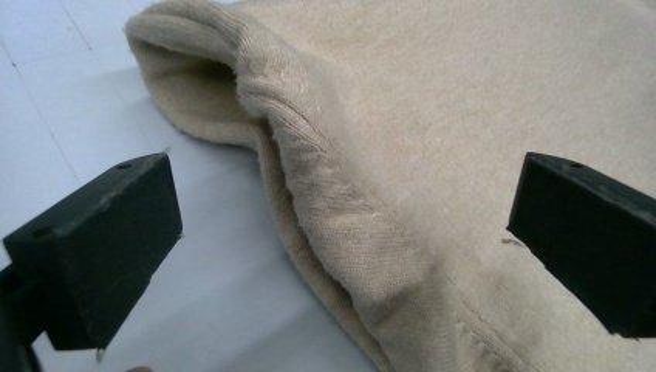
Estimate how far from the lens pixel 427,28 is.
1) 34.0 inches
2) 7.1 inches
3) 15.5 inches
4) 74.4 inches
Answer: 2
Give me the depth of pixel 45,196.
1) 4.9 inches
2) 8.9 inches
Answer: 1
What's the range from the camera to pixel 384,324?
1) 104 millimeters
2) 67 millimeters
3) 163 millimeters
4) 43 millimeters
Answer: 1
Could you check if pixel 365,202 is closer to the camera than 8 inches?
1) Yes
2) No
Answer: 1
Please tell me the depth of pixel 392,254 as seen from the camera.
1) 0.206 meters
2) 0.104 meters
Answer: 2
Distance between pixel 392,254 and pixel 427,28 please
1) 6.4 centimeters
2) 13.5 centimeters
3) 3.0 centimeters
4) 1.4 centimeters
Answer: 2
